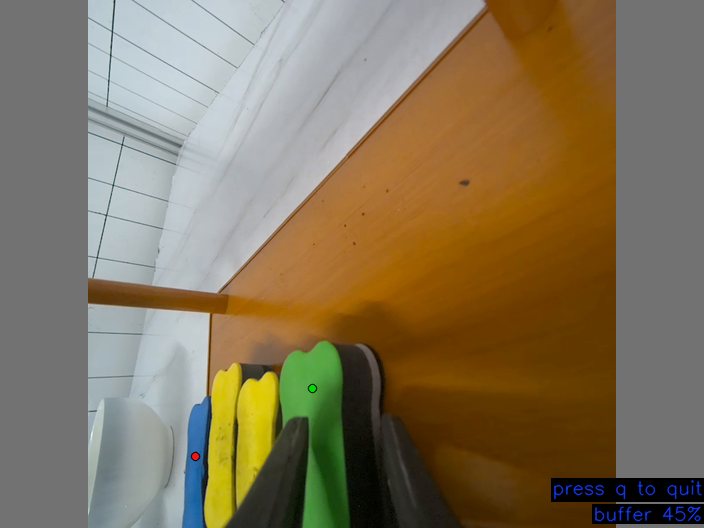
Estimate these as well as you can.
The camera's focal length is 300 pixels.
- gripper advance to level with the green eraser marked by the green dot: 0.010 m
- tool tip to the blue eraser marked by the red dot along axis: 0.044 m
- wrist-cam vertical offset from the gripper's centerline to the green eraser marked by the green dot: 0.007 m up
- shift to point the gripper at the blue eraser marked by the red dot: 0.087 m left / 0.082 m down
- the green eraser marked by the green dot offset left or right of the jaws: 0.012 m left
